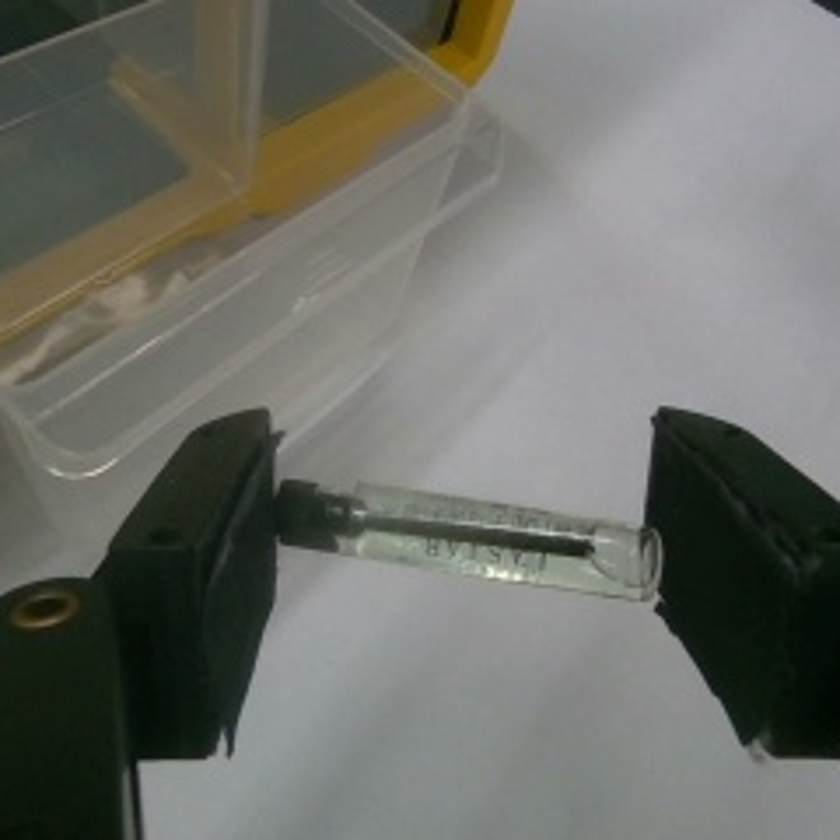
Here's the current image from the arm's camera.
The true length of the vial, not its pixel size, is 4.4 centimetres.
From the look of it, the vial is 8.7 centimetres from the camera.
